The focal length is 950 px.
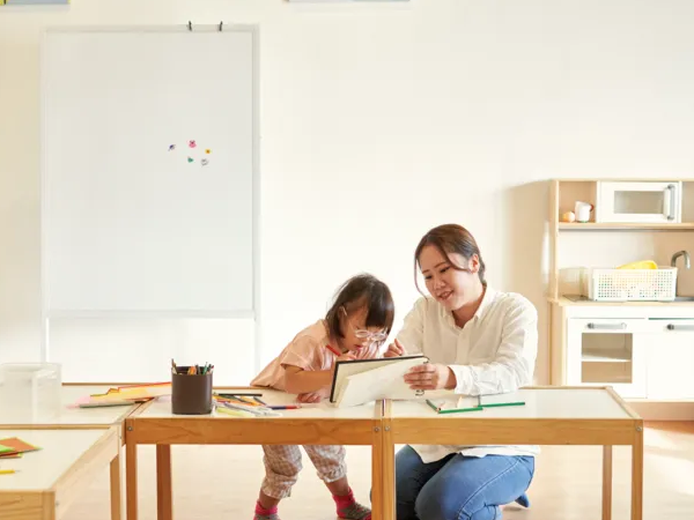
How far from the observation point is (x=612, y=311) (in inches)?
172

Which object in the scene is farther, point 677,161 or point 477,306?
point 677,161

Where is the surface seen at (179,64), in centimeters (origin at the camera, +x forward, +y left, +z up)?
(426, 75, 88)

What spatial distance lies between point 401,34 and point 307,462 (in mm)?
2091

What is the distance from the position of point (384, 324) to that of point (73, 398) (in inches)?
33.8

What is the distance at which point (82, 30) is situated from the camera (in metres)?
4.25

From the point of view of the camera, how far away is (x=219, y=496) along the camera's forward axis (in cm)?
344

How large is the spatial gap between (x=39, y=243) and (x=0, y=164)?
1.42 feet

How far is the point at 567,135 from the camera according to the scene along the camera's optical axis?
15.3 ft

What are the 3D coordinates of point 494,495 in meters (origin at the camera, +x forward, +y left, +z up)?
(2.75, -0.42, -0.68)

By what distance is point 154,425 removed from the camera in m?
2.24

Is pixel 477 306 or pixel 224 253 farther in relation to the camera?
pixel 224 253

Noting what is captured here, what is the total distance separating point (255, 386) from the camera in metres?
2.70

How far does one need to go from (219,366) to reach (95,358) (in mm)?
614

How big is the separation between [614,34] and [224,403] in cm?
309

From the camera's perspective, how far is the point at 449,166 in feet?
15.3

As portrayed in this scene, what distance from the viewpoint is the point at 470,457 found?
279 cm

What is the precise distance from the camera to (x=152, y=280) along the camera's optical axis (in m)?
4.32

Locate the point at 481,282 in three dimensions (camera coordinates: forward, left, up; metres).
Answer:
(2.83, -0.40, -0.07)

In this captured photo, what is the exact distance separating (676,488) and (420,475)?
1.13 m

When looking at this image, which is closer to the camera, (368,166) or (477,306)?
(477,306)
